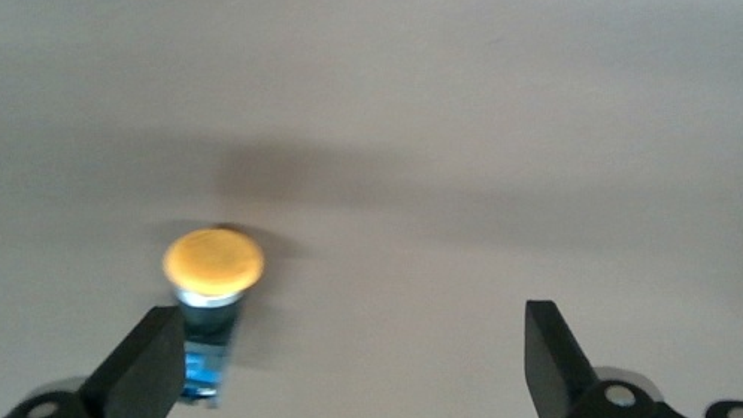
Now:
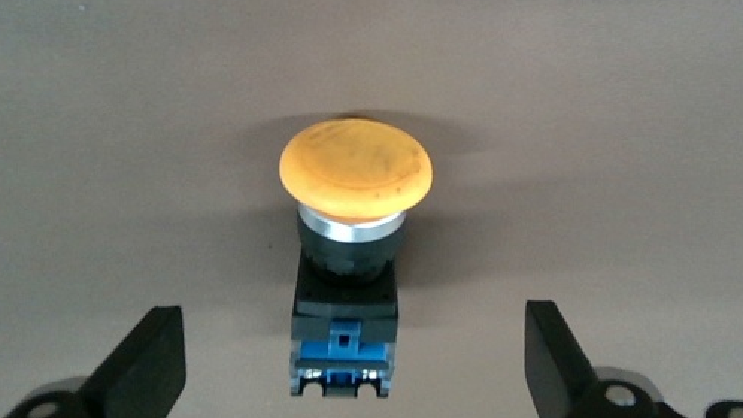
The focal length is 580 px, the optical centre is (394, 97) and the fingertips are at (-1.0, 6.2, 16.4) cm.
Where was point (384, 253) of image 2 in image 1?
[224, 314]
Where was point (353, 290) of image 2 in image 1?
[202, 335]
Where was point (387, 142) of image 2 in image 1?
[237, 249]
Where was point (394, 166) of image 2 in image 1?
[236, 265]
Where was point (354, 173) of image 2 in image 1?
[210, 267]
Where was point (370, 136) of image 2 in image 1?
[227, 244]
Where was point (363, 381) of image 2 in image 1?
[198, 395]
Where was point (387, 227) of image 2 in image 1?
[228, 299]
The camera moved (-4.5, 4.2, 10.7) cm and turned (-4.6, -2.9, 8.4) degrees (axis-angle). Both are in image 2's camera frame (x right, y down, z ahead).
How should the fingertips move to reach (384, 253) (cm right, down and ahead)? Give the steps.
Match in image 1: (224, 314)
Lens distortion: small
Without the rotation = (224, 314) rotated by (4.6, 2.9, -8.4) degrees = (288, 280)
Shift in x = 288 − 384 = -96 px
Pixels from centre = 288 − 394 = -106 px
Depth = (focal length × move right − pixels from centre × move ahead) / shift = (580 × (-4.5) − (-106) × 10.7) / (-96) = (-2610 − (-1134.2)) / (-96) = -1475.8 / (-96) = 15.4 cm
Right of the camera = (x − centre x) × depth / focal length = (384 − 394) × 15.4 / 580 = -0.3 cm
Down from the camera = (y − centre y) × depth / focal length = (253 − 97) × 15.4 / 580 = 4.1 cm
Offset = (right, down, depth) − fingertips = (-0.3, 4.1, 15.4) − (-1.0, 6.2, 16.4) = (0.7, -2.1, -1.0) cm
Between the fingers? no
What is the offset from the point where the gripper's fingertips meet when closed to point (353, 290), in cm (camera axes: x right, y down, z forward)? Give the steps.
Match in image 1: (202, 335)
Lens distortion: small
Without the rotation = (202, 335) rotated by (4.6, 2.9, -8.4) degrees = (271, 302)
Shift in x = 271 − 353 = -82 px
Pixels from centre = 271 − 394 = -123 px
Depth = (focal length × move right − pixels from centre × move ahead) / shift = (580 × (-4.5) − (-123) × 10.7) / (-82) = (-2610 − (-1316.1)) / (-82) = -1293.9 / (-82) = 15.8 cm
Right of the camera = (x − centre x) × depth / focal length = (353 − 394) × 15.8 / 580 = -1.1 cm
Down from the camera = (y − centre y) × depth / focal length = (290 − 97) × 15.8 / 580 = 5.3 cm
Offset = (right, down, depth) − fingertips = (-1.1, 5.3, 15.8) − (-1.0, 6.2, 16.4) = (-0.1, -0.9, -0.6) cm
Between the fingers? maybe
